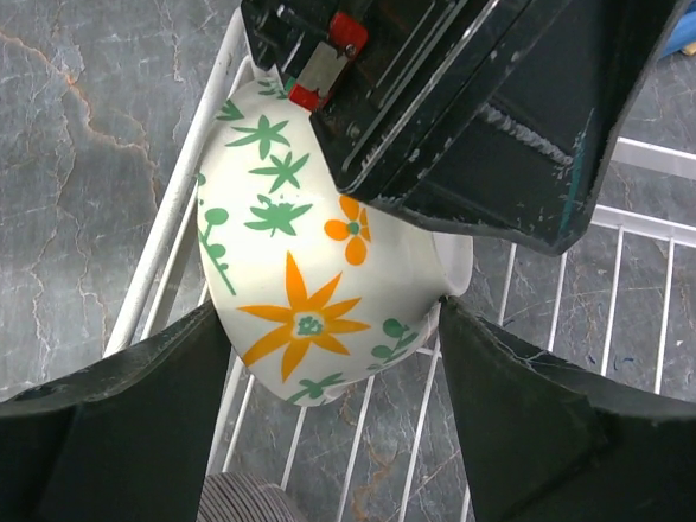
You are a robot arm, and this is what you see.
What's the 3D distance the spot at pixel 546,333 to the spot at pixel 555,365, in inches? Round it. Answer in JSON. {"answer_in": 7}
What is the true 3D distance from the spot at pixel 114,169 to the spot at pixel 178,78, in inches? Round it. Answer in JSON. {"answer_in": 3}
Could you estimate how far the spot at pixel 19,284 is from the camera, in inches? Round it. Answer in JSON. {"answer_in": 10}
Find the depth of the spot at pixel 555,365. (Unit: inches) Round it. Answer in JSON. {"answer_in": 4}
Let me know the depth of the spot at pixel 546,333. (Unit: inches) Round it. Answer in JSON. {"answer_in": 10}
How far back from the lens is the spot at pixel 114,169, in inches? Round it. Answer in JSON. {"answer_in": 11}
